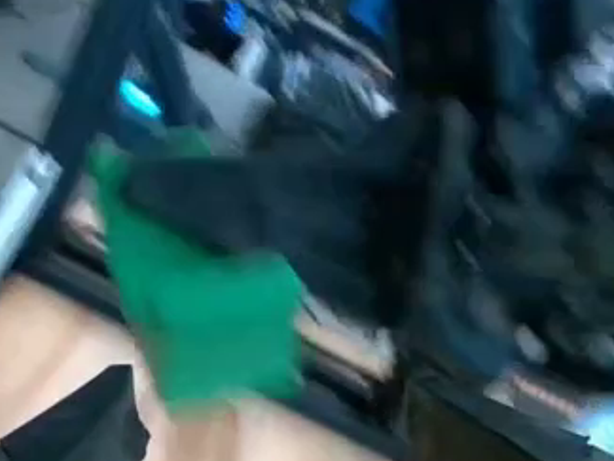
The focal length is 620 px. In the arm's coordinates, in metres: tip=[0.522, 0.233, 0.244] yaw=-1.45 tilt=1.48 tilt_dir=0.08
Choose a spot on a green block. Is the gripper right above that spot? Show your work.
Green block: at (196, 313)
Going straight down, the gripper lands: below the image
Gap right in the image ~ -0.015 m
Gap up in the image ~ 0.028 m
Image right, in the arm's axes = (cos(yaw), sin(yaw)) = (cos(-1.45), sin(-1.45)) = (0.121, -0.993)
Image up, in the arm's axes = (-sin(yaw), cos(yaw)) = (0.993, 0.121)
Move = gap right * image right + gap up * image up = -0.015 * (0.121, -0.993) + 0.028 * (0.993, 0.121) = (0.026, 0.018) m
Goal = tip + move = (0.522, 0.233) + (0.026, 0.018) = (0.548, 0.251) m
Length of the move = sqrt(0.026**2 + 0.018**2) = 0.032 m
Lined up (within 0.02 m)? 0.032 >= 0.02, so no
